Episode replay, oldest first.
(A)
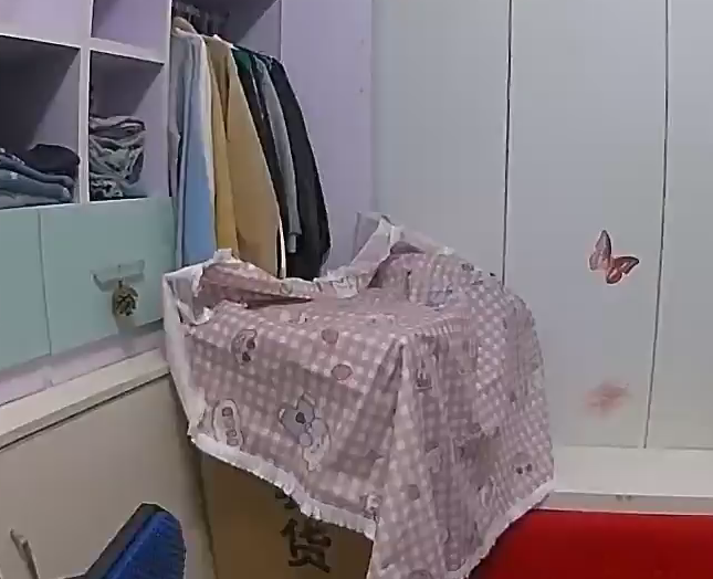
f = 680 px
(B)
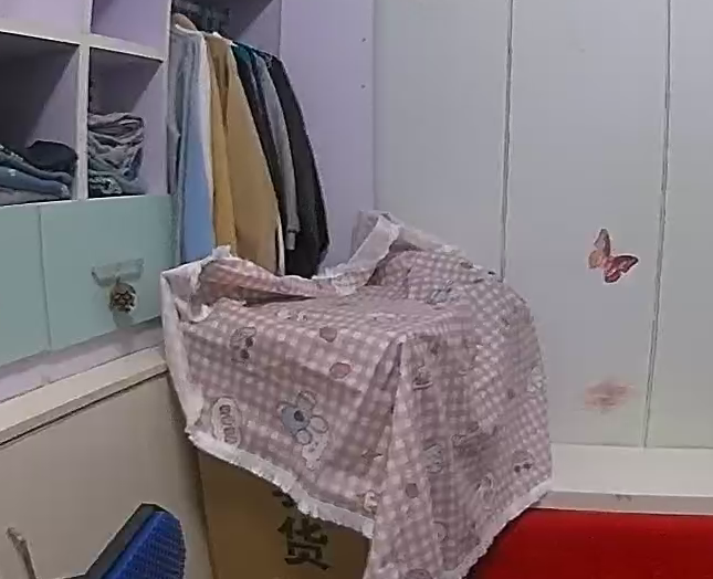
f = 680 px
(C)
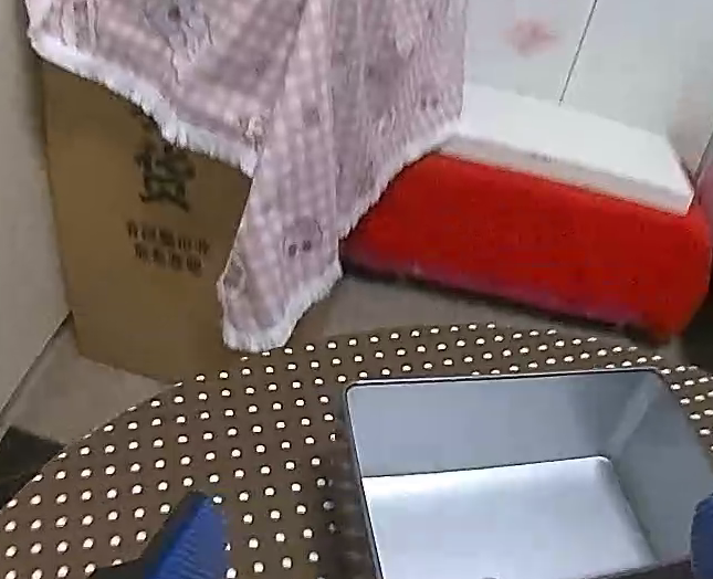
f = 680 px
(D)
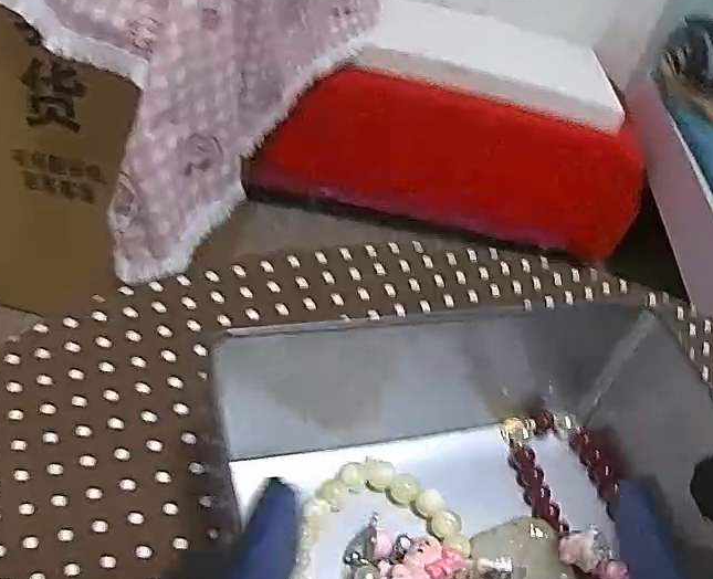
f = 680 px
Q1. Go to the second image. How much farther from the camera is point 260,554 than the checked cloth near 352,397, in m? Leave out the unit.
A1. 0.19

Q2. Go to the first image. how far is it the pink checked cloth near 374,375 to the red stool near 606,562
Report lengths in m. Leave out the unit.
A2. 0.78

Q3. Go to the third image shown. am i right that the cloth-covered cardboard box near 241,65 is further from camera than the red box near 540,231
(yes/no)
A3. no

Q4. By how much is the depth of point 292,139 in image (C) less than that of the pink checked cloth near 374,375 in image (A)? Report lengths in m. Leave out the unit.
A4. 0.27

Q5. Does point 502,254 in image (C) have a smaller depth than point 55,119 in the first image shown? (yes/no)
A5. no

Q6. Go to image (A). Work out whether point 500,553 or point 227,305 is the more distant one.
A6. point 500,553

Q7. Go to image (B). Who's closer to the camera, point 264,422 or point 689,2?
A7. point 264,422

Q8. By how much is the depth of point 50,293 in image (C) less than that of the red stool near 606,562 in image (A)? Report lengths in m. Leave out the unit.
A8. 0.22

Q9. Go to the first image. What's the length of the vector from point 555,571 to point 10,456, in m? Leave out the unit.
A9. 1.17

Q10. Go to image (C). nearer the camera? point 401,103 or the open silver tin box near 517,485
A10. open silver tin box near 517,485

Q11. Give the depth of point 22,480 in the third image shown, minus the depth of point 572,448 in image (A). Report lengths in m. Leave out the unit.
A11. -0.65

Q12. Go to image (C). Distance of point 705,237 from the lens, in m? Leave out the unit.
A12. 1.26

